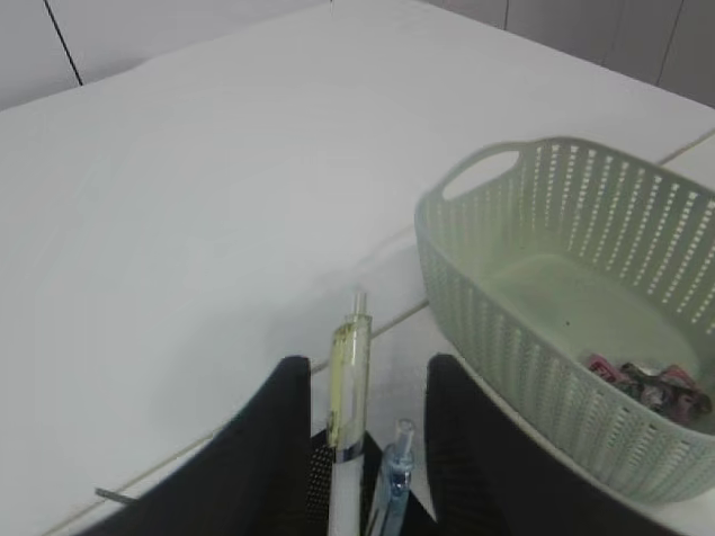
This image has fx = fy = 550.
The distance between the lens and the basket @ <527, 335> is 10.4 inches.
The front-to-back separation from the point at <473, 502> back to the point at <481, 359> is 9.6 inches.
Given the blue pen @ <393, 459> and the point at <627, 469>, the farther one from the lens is the point at <627, 469>.
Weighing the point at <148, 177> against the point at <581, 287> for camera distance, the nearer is the point at <581, 287>.
